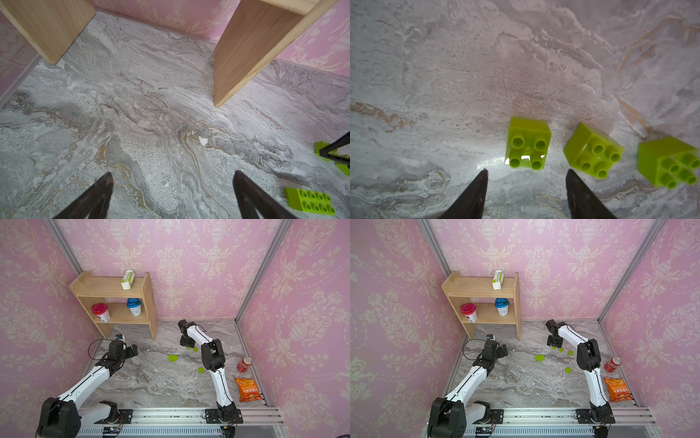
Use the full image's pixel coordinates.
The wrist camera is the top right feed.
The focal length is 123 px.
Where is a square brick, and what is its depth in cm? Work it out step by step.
Location: (528, 142)
Opposite edges: (506, 141), (548, 147)
Size in pixels = sqrt((548 - 506)^2 + (147 - 141)^2) = 42 px
Physical size ≈ 3.1 cm
Depth = focal length * physical size / size in pixels = 123 * 3.1 / 42 = 9.1 cm
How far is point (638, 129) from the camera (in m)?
0.115
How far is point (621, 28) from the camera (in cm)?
8.9
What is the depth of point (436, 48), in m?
0.088
